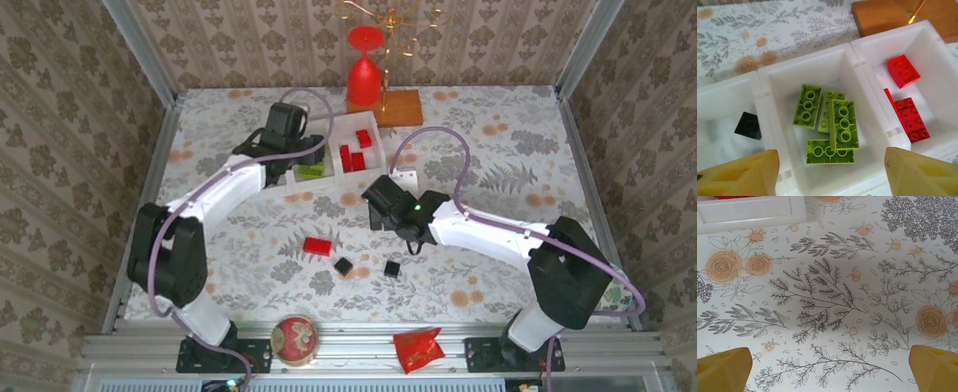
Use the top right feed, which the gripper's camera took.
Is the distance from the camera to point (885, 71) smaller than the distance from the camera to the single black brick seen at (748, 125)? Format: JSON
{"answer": false}
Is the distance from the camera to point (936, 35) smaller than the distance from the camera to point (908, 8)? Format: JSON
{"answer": true}
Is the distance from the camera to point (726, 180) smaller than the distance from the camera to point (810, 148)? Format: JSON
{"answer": true}
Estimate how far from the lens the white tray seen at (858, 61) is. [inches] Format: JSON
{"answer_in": 7.7}
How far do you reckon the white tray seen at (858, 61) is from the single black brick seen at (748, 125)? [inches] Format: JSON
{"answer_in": 6.8}
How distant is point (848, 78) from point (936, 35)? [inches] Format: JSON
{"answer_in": 5.3}
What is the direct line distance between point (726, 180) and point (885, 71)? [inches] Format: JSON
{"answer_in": 10.6}
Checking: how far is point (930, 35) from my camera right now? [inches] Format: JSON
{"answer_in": 8.5}
